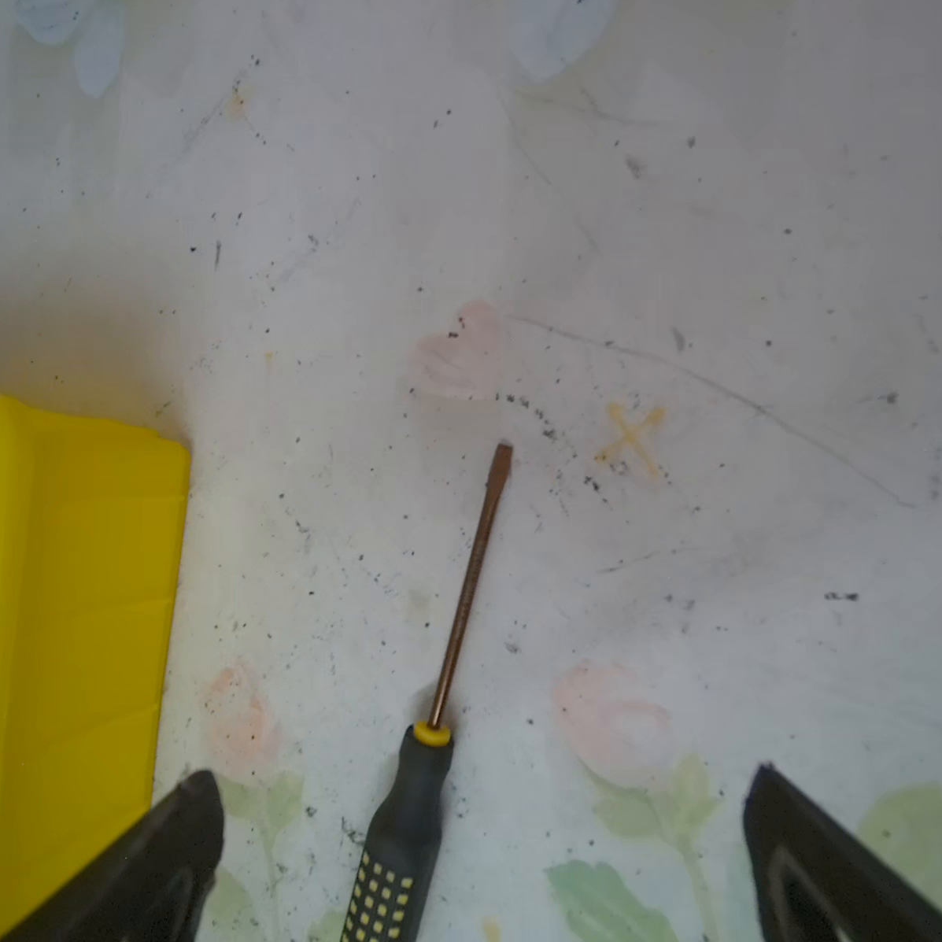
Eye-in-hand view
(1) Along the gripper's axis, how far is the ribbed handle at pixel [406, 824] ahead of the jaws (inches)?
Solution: I'd say 2.0 in.
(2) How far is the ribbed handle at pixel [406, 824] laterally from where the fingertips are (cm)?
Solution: 2.8 cm left.
